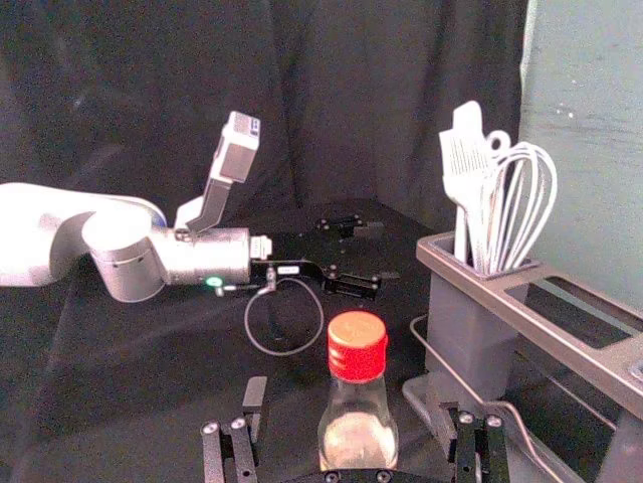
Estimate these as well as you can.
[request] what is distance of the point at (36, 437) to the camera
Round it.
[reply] About 0.35 m from the camera.
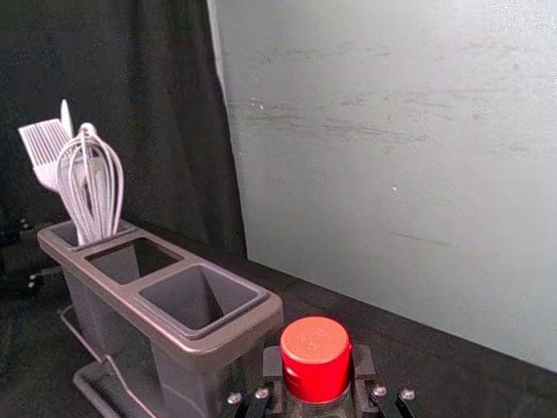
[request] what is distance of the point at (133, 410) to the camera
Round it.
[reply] About 0.34 m from the camera.
